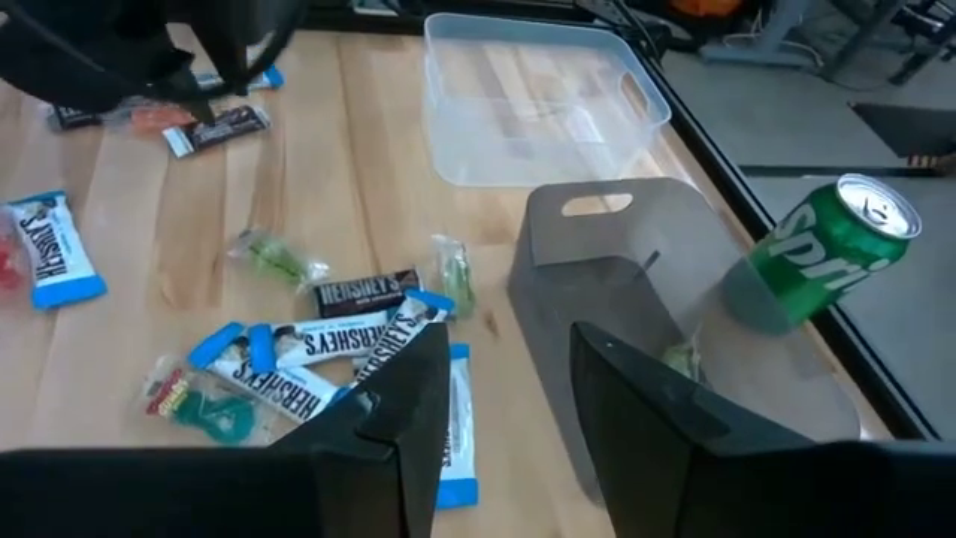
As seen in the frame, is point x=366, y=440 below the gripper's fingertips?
Yes.
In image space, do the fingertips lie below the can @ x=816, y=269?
Yes.
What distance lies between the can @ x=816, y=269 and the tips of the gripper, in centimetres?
From the end effector fingertips to the can @ x=816, y=269 it is 30.1 centimeters.
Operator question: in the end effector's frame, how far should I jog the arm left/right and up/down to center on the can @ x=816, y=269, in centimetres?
The alignment correction needed for the can @ x=816, y=269 in the gripper frame is 21.5 centimeters right and 5.9 centimeters down.
